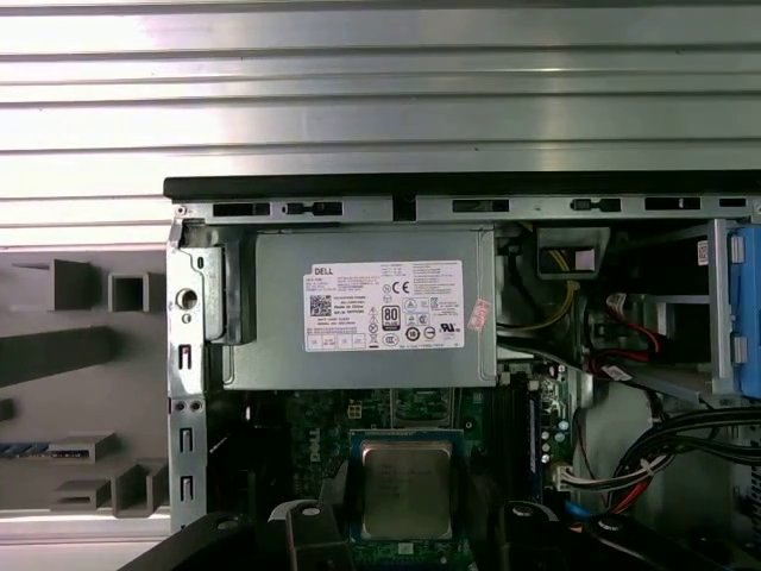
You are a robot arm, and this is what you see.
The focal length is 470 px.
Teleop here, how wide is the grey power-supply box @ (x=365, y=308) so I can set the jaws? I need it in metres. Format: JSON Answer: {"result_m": 0.078}
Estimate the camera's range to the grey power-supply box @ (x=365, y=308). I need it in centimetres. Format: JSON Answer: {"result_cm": 23.0}
